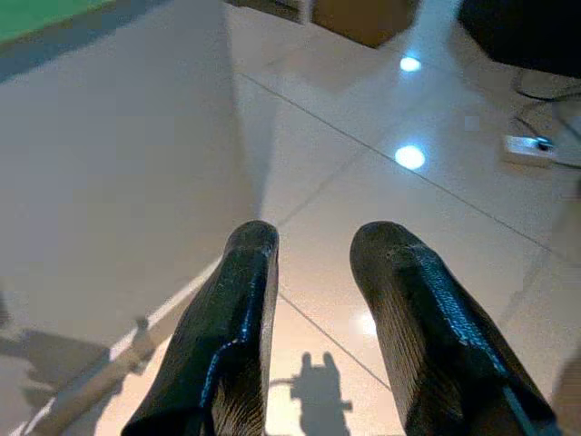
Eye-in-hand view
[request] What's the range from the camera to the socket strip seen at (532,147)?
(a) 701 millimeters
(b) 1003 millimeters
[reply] b
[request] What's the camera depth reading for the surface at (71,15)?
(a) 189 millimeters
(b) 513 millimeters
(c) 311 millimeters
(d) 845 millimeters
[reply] c
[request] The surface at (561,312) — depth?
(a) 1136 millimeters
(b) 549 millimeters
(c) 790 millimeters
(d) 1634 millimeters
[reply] c
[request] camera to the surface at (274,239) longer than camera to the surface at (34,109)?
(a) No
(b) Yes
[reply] a
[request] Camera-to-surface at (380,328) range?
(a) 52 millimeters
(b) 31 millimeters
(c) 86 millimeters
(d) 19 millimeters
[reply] c
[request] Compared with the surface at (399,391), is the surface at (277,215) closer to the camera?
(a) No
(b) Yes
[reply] a
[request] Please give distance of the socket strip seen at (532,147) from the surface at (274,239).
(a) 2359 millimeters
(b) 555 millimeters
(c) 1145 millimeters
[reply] c
